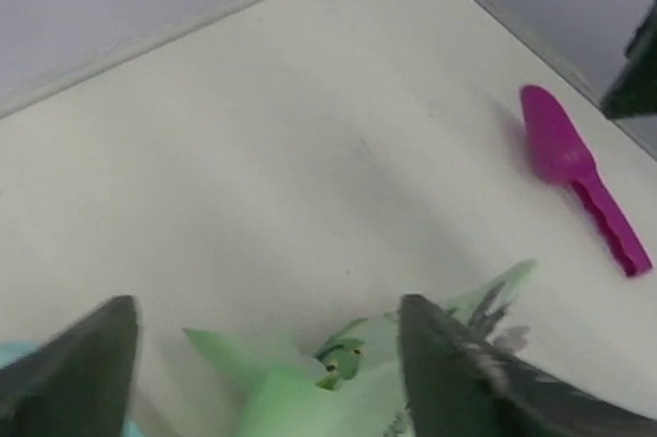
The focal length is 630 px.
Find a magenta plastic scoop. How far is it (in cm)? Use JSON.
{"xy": [560, 155], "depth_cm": 64.5}
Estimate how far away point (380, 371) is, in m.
0.394
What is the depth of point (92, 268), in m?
0.578
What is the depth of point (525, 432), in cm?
8.3
